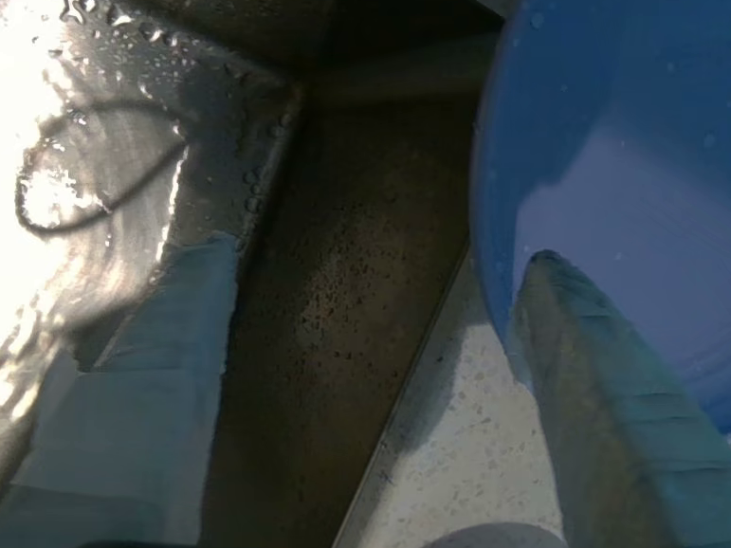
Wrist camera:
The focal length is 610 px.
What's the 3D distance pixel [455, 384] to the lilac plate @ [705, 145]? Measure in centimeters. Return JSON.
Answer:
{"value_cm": 11.3}
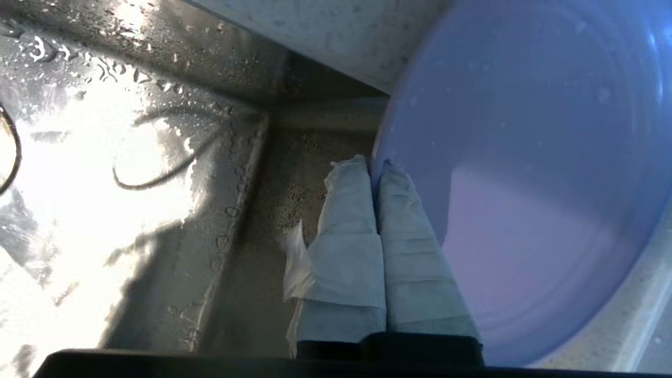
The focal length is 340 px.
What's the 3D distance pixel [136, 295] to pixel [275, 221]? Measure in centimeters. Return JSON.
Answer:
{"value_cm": 16.1}
